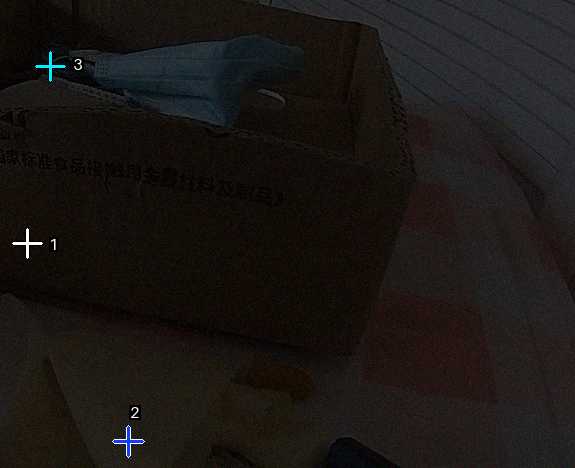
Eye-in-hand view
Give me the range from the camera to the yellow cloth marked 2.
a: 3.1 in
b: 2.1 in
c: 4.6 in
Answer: c
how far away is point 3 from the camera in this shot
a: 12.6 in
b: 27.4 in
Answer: a
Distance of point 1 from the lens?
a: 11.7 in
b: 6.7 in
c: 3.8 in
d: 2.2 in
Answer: b
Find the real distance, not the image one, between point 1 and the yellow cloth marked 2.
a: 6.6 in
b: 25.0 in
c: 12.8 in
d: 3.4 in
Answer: d
